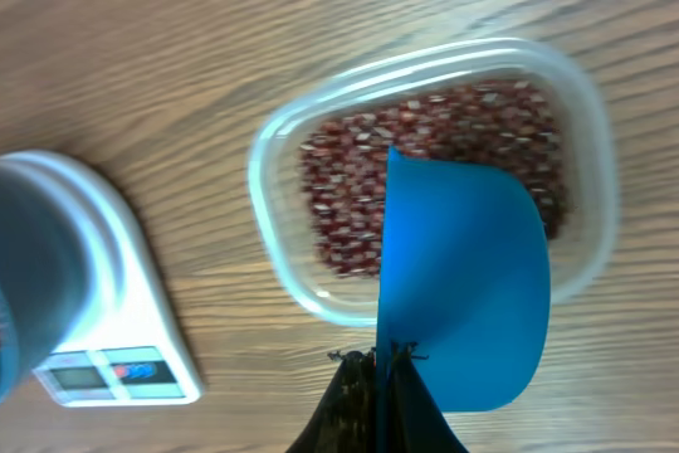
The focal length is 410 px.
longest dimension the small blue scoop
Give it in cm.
Around 7.0 cm.
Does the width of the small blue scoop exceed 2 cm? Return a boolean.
True
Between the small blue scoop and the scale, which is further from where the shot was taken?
The scale.
